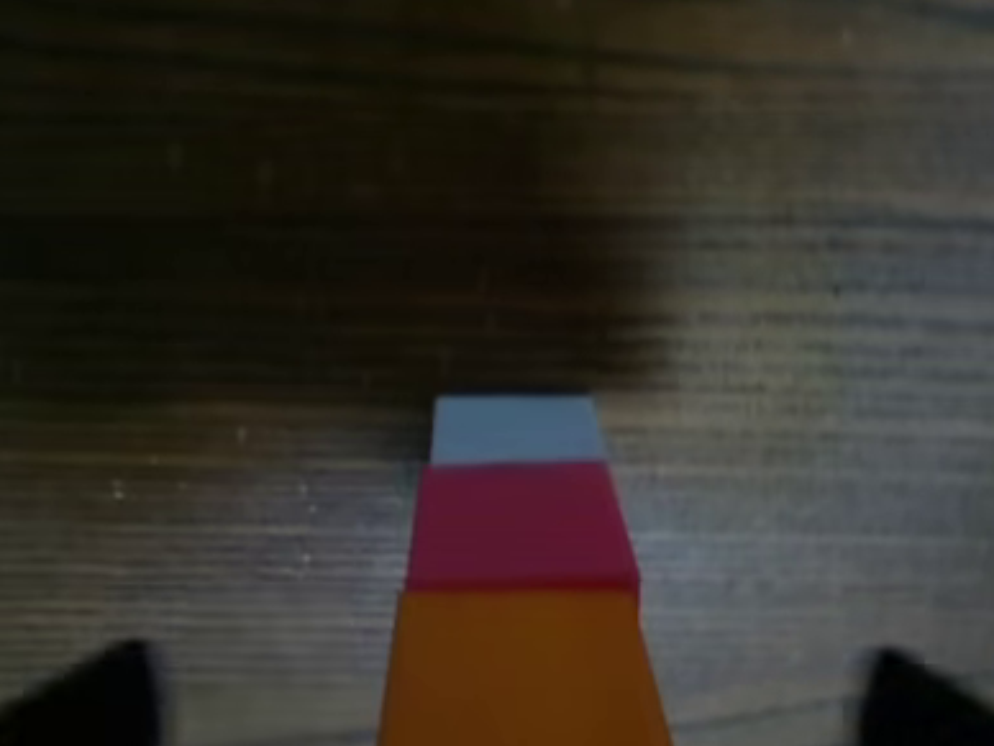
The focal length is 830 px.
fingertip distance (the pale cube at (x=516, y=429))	1.7 inches
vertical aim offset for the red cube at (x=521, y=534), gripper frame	0.6 inches up
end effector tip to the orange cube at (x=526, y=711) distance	0.9 inches
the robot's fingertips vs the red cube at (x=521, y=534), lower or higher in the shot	lower
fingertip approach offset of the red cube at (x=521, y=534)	0.4 inches
